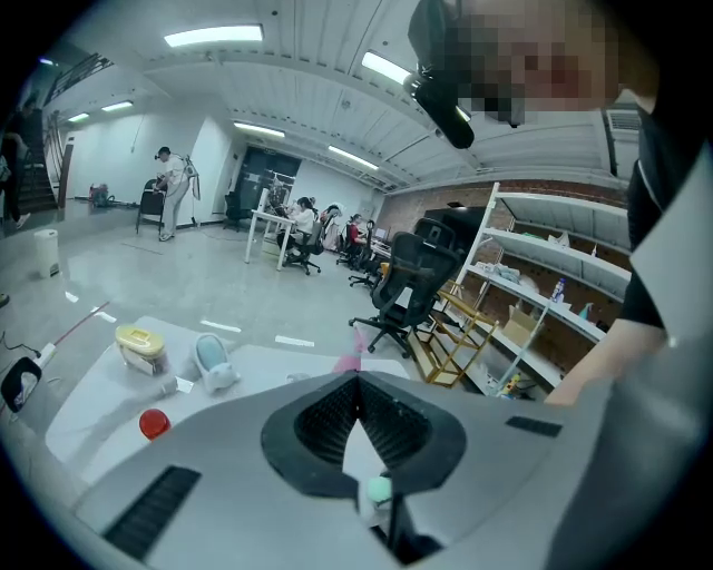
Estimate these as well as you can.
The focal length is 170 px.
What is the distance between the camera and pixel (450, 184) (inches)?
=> 104.6in
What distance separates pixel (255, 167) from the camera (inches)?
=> 153.0in
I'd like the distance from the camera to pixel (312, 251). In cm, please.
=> 263.2cm
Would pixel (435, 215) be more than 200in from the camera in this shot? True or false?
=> false
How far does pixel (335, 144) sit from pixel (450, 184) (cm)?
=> 260.0cm
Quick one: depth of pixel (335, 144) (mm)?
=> 3063mm
